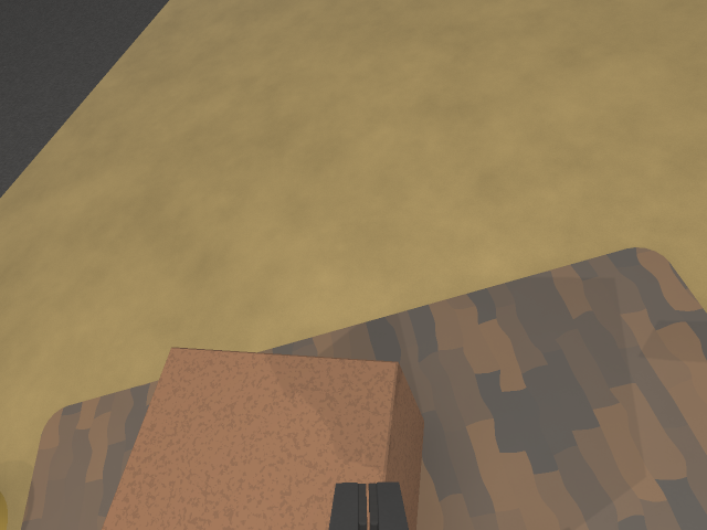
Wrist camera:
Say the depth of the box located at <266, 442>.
The camera sees the box located at <266, 442> at a depth of 17.4 cm.
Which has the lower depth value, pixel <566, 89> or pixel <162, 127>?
Depth-wise, of pixel <566, 89> and pixel <162, 127>, the nearer is pixel <566, 89>.
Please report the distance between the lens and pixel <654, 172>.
The range from the camera to pixel <654, 172> is 30.7 cm.
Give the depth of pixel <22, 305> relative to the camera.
Along the camera's viewing axis, pixel <22, 305> is 38.6 cm out.
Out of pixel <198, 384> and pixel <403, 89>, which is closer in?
Of pixel <198, 384> and pixel <403, 89>, the camera is closer to pixel <198, 384>.
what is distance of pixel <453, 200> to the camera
Pixel <453, 200> has a depth from the camera of 33.6 cm.
